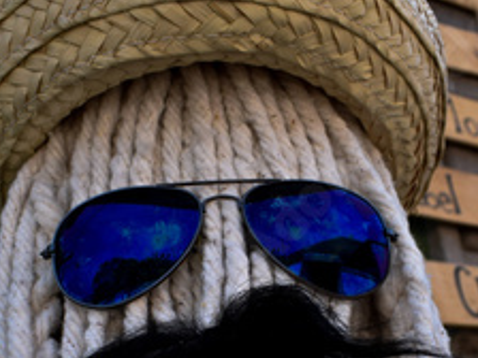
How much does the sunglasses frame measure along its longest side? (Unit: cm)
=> Roughly 14.1cm at its longest.
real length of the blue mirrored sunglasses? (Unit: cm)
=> Best guess, 14.4cm.
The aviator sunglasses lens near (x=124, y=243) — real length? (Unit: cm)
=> Approximately 6.5cm.
